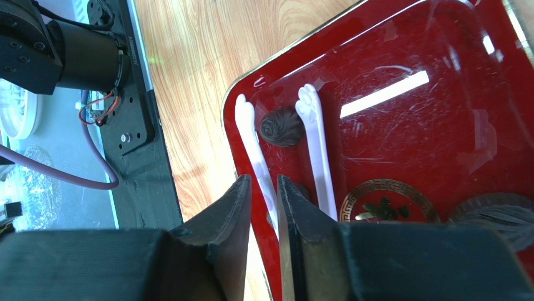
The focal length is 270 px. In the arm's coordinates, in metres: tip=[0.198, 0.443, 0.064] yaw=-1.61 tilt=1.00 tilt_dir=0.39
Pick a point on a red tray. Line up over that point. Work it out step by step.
Red tray: pixel (439, 125)
Spot straight below the gripper: (298, 173)
Gap right in the image ≈ 0.083 m
Gap up in the image ≈ 0.029 m
Image right, in the arm's axes = (cos(yaw), sin(yaw)) = (cos(-1.61), sin(-1.61)) = (-0.039, -0.999)
Image up, in the arm's axes = (-sin(yaw), cos(yaw)) = (0.999, -0.039)
Move = gap right × image right + gap up × image up = 0.083 × (-0.039, -0.999) + 0.029 × (0.999, -0.039) = (0.026, -0.084) m
Target = tip + move = (0.198, 0.443) + (0.026, -0.084) = (0.224, 0.359) m
Distance to move = √(0.026² + (-0.084)²) = 0.088 m
Lined up to begin with (within 0.02 m)? 0.088 ≥ 0.02, so no
